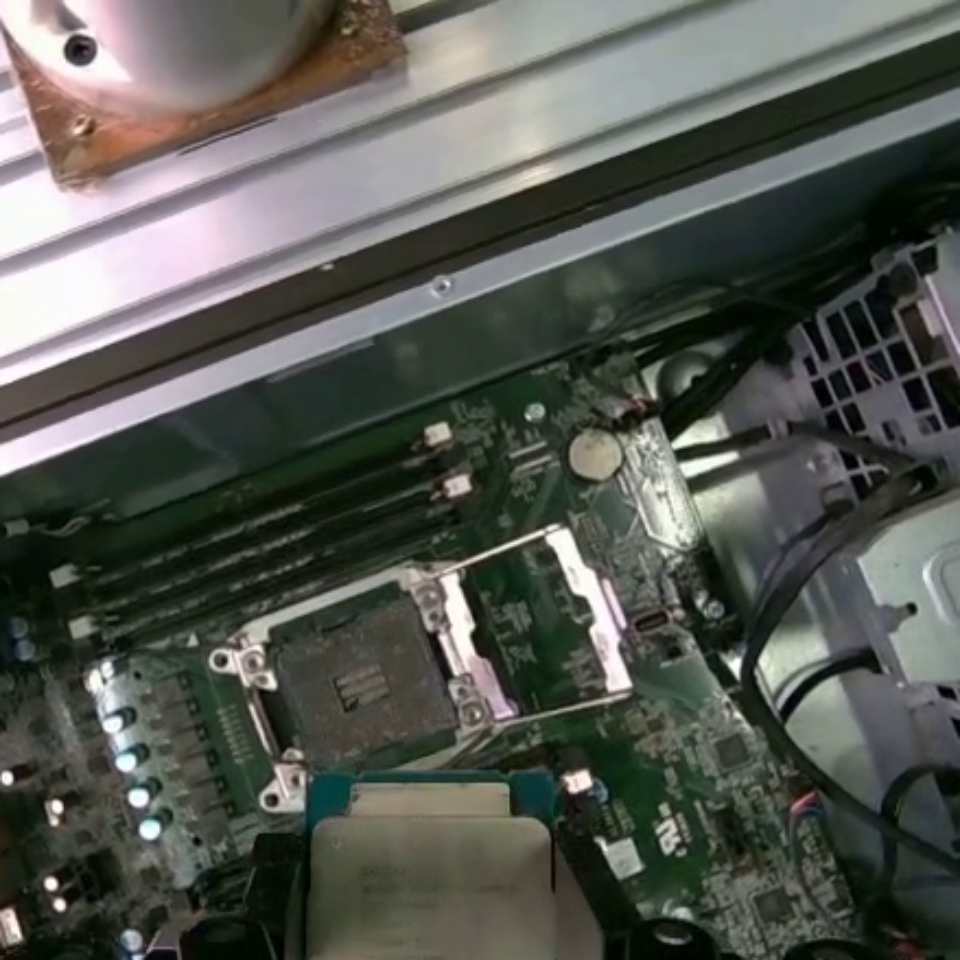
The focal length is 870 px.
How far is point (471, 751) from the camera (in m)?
0.32
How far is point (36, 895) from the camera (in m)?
0.32
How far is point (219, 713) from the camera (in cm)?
32.8
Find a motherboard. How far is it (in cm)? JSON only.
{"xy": [466, 584], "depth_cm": 33.1}
